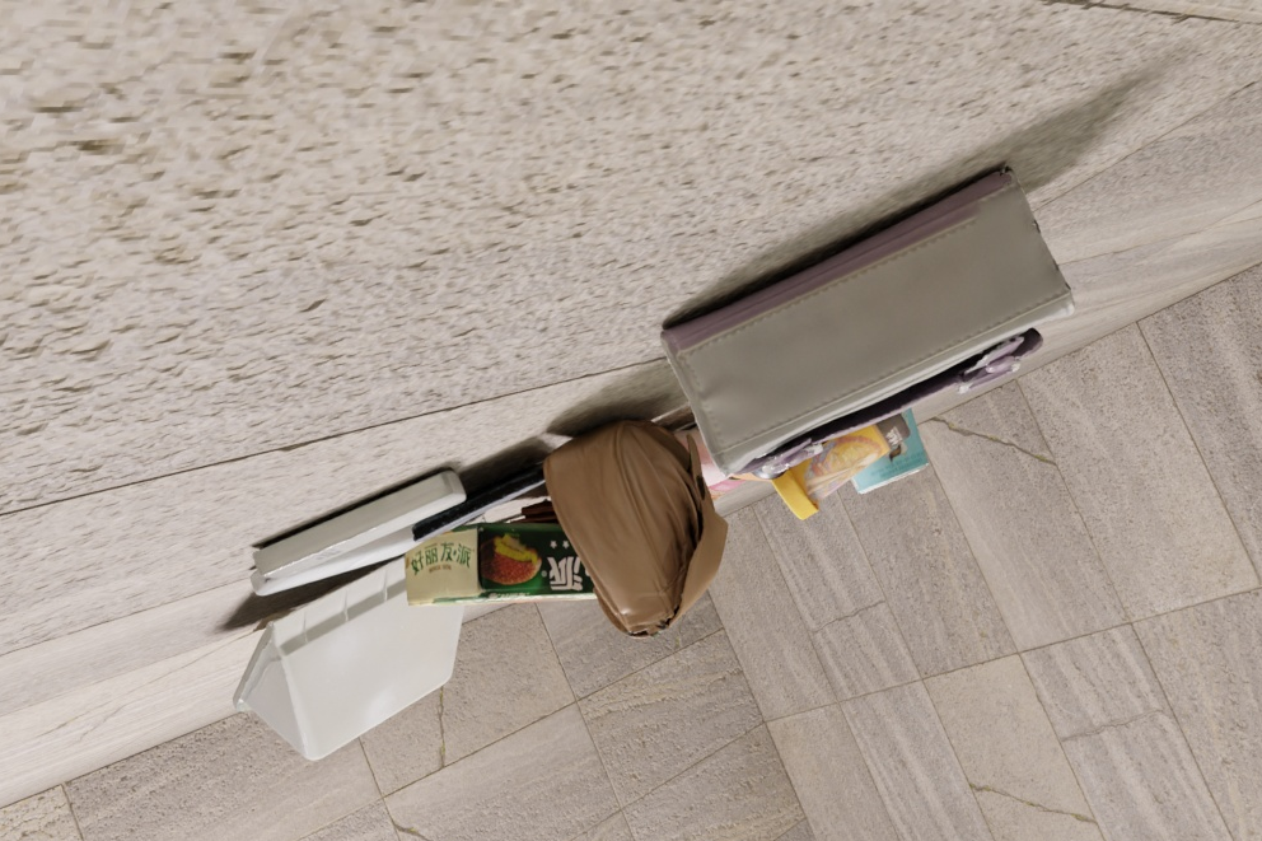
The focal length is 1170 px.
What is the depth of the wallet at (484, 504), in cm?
84.0
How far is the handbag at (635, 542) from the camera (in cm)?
84.3
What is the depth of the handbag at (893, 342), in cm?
64.6
